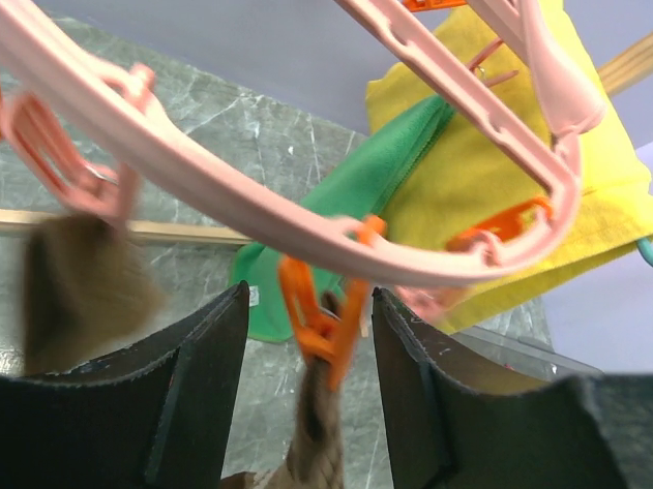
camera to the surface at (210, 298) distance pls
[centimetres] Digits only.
49
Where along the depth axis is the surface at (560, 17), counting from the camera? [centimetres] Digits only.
30
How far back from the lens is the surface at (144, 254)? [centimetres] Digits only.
47
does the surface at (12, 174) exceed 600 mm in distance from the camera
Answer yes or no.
No
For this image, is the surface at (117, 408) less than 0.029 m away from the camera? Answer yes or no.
No
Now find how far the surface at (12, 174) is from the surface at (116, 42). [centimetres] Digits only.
24
